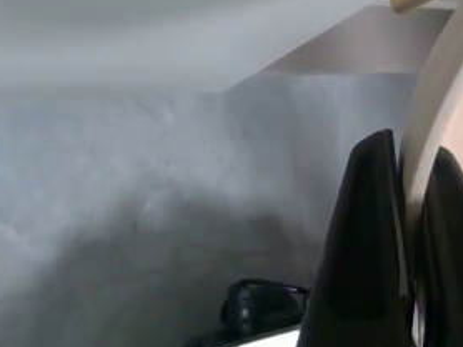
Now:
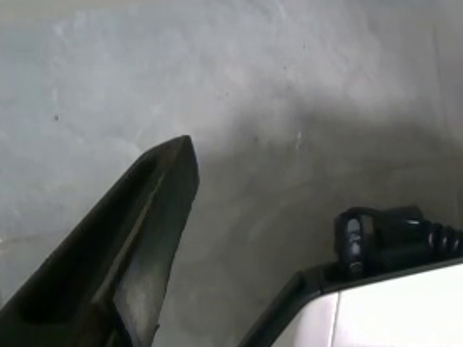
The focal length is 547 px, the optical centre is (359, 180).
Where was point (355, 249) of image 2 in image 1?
[244, 313]
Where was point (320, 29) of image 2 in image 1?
[200, 133]
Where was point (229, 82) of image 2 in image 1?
[113, 173]
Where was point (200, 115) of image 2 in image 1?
[83, 201]
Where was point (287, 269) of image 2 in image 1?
out of view
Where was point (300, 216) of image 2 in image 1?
[170, 296]
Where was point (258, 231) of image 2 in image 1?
[129, 311]
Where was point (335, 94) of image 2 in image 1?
[210, 188]
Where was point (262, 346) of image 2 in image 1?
out of view
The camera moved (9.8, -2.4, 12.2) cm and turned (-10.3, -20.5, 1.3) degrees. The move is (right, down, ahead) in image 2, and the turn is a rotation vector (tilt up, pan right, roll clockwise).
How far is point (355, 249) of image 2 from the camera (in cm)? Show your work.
Same point in image 1: (244, 313)
Lens distortion: small
Without the rotation = (244, 313) rotated by (10.3, 20.5, -1.3) degrees = (445, 211)
Shift in x = 445 - 355 = 90 px
Pixels from centre = 445 - 359 = 86 px
Depth = (focal length * move right - pixels from centre * move ahead) / shift = (547 * 9.8 - 86 * 12.2) / 90 = (5360.6 - 1049.2) / 90 = 4311.4 / 90 = 47.9 cm
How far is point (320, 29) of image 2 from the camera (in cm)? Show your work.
Same point in image 1: (200, 133)
Lens distortion: small
Without the rotation = (200, 133) rotated by (10.3, 20.5, -1.3) degrees = (397, 35)
Shift in x = 397 - 320 = 77 px
Pixels from centre = 397 - 359 = 38 px
Depth = (focal length * move right - pixels from centre * move ahead) / shift = (547 * 9.8 - 38 * 12.2) / 77 = (5360.6 - 463.6) / 77 = 4897 / 77 = 63.6 cm
